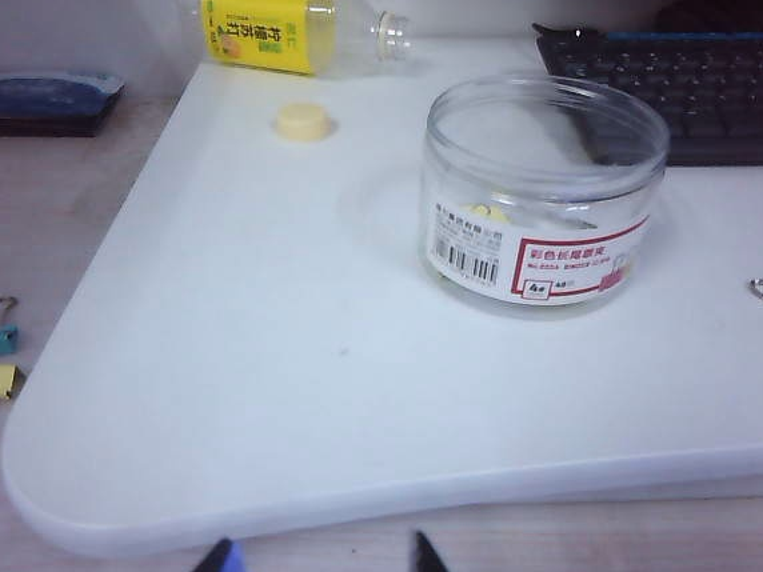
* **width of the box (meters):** 0.090
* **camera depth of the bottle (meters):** 0.423
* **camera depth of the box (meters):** 0.215
